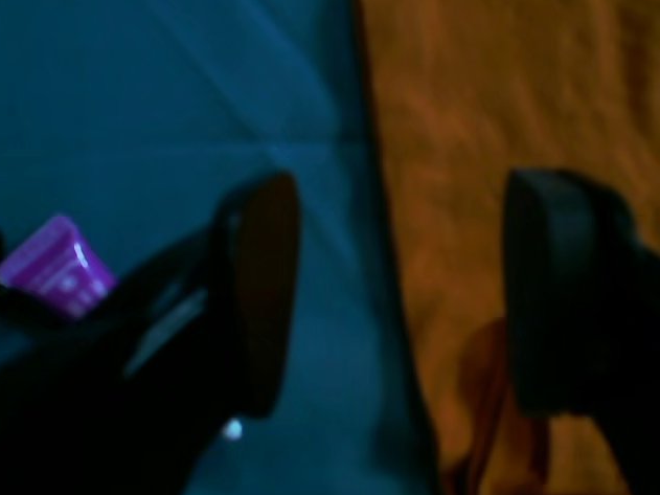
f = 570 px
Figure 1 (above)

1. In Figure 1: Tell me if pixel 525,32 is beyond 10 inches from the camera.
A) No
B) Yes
A
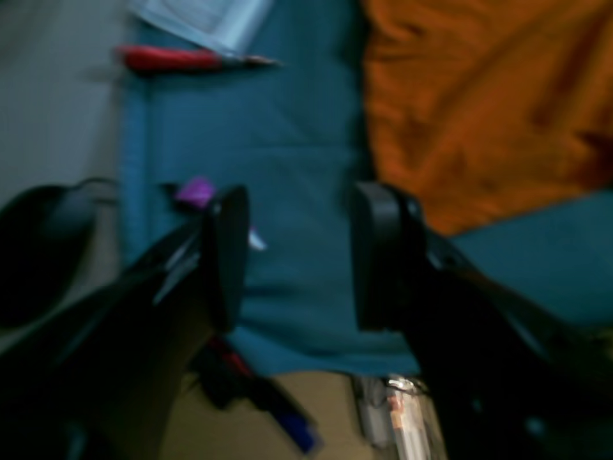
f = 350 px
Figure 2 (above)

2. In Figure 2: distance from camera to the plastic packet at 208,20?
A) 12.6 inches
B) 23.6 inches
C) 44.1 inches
A
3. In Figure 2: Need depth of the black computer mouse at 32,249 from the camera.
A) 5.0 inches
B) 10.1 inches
B
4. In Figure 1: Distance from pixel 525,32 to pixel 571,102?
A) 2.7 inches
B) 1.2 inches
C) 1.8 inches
B
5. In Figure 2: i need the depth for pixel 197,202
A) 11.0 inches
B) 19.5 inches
A
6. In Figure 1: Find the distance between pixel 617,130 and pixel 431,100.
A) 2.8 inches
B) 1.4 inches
A
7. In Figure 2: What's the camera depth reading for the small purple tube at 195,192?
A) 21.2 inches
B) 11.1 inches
B
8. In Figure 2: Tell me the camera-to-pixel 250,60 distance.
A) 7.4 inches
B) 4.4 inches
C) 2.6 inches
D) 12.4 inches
D
